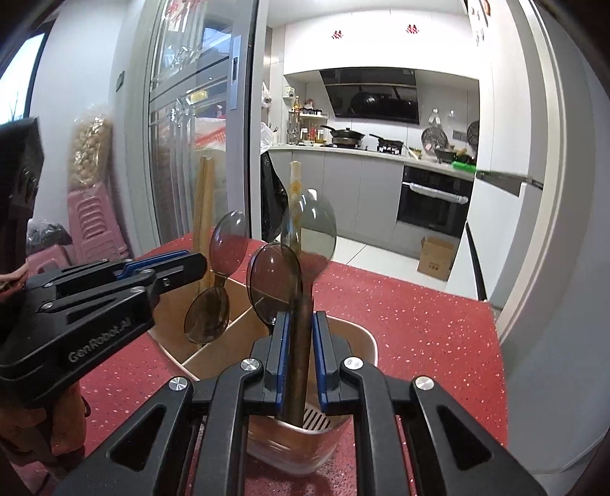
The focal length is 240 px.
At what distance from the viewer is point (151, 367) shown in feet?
0.738

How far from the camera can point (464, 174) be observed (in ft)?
4.098

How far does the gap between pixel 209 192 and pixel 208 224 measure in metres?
0.029

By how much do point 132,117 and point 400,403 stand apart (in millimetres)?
1281

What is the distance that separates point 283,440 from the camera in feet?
0.303

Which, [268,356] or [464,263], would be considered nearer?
[268,356]

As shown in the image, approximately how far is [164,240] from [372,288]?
1037 millimetres

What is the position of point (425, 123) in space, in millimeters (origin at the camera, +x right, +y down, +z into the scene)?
(1172, -1264, 1660)

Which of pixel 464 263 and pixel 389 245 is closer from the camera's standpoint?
pixel 464 263

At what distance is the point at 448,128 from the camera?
60.88 inches

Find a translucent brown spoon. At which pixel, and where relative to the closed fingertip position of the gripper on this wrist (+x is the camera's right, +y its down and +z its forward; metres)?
(310, 244), offset (0.005, -0.045, 0.000)

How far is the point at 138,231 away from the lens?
101.6cm

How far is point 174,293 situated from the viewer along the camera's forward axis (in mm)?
163

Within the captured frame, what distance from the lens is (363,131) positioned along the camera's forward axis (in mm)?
2029

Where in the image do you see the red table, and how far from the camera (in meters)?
(419, 324), 0.316 meters

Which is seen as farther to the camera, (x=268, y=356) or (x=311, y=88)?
(x=311, y=88)

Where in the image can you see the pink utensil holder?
(358, 336)

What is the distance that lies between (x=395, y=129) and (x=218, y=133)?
1.885 meters

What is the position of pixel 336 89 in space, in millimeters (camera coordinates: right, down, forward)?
(377, -1714, 1869)

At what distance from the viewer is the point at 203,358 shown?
0.133 meters
